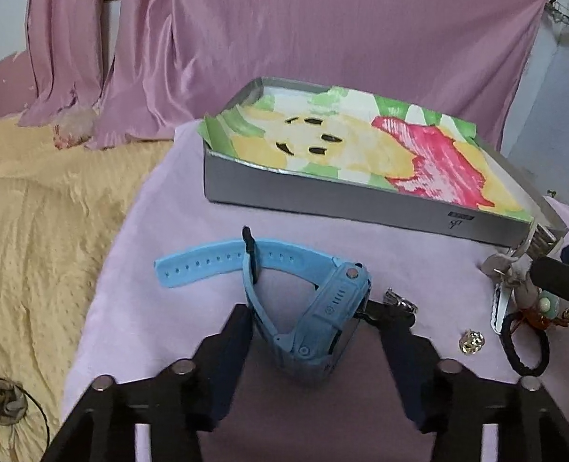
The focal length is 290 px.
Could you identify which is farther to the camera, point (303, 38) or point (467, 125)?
point (303, 38)

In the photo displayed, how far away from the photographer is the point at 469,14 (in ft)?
2.206

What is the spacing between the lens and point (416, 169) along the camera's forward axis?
0.921ft

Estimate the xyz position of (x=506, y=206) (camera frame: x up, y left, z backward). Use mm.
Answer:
(31, -255, -263)

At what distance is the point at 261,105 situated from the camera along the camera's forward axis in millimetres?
331

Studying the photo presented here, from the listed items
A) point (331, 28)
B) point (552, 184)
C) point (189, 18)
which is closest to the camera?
point (189, 18)

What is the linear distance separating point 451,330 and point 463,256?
0.245ft

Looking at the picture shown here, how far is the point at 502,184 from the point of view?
30.3 centimetres

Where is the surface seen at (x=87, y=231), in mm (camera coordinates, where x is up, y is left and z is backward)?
(1, 397, -481)

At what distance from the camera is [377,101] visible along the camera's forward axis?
1.185 ft

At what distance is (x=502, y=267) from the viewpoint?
0.161 meters

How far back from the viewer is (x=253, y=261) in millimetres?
148

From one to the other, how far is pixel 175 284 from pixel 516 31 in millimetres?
1365

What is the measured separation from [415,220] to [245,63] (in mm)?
842

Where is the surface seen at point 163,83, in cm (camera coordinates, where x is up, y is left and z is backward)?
(41.1, 35.0, -68.8)

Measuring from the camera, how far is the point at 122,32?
0.700 meters

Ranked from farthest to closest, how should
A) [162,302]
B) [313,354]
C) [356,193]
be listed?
[356,193] > [162,302] > [313,354]

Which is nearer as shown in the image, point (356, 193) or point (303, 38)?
point (356, 193)

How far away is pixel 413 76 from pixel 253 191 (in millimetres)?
991

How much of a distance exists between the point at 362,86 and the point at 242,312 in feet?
3.278

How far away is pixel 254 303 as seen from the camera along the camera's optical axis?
117 mm

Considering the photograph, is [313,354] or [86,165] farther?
[86,165]

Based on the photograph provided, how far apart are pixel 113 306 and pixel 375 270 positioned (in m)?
0.151
